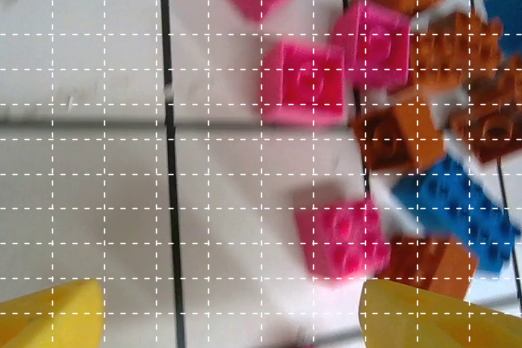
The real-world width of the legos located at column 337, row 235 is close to 3.6 cm.
